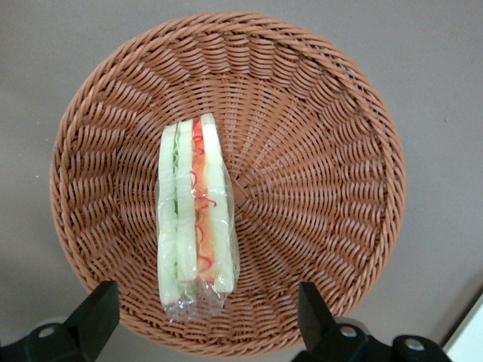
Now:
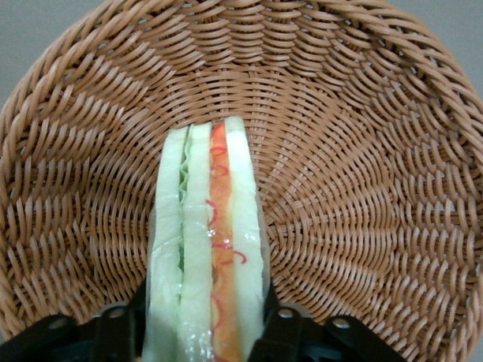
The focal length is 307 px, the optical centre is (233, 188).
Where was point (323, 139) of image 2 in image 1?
[278, 123]
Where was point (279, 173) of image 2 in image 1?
[248, 150]
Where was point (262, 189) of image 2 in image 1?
[236, 162]
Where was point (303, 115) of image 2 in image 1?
[262, 107]
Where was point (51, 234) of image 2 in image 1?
[95, 203]
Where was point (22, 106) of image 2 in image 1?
[73, 118]
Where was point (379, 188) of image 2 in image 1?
[323, 155]
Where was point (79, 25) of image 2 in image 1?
[104, 63]
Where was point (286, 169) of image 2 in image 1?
[253, 146]
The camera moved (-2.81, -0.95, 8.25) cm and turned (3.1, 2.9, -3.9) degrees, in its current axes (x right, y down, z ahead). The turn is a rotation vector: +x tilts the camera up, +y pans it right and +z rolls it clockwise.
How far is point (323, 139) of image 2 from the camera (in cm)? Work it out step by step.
In image 1: (278, 123)
Lens distortion: small
With the camera's turn undone = (278, 123) rotated by (-3.1, -2.9, 3.9) degrees = (266, 143)
Parallax in x = 266 - 323 = -57 px
Pixels from centre = 266 - 233 = 33 px
Depth = (focal length * move right - pixels from centre * move ahead) / parallax = (307 * (-2.81) - 33 * 8.25) / (-57) = (-862.67 - 272.25) / (-57) = -1134.92 / (-57) = 19.9 cm
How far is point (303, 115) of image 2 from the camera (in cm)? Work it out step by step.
In image 1: (262, 107)
Lens distortion: small
With the camera's turn undone = (262, 107) rotated by (-3.1, -2.9, 3.9) degrees = (251, 126)
Parallax in x = 251 - 303 = -52 px
Pixels from centre = 251 - 233 = 18 px
Depth = (focal length * move right - pixels from centre * move ahead) / parallax = (307 * (-2.81) - 18 * 8.25) / (-52) = (-862.67 - 148.5) / (-52) = -1011.17 / (-52) = 19.4 cm
